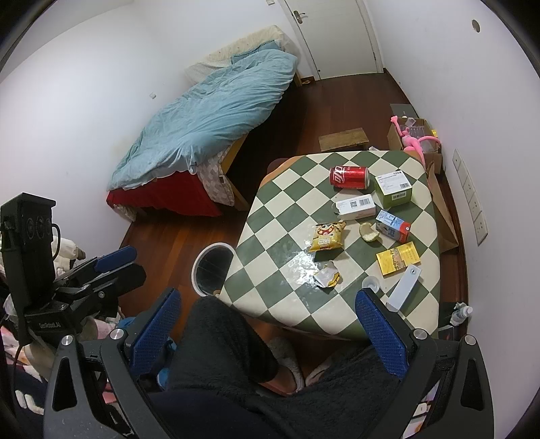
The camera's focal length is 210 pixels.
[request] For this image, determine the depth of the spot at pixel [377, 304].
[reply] 9.8 centimeters
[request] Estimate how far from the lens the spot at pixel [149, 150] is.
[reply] 144.5 centimeters
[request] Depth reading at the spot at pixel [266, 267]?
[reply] 57.2 centimeters
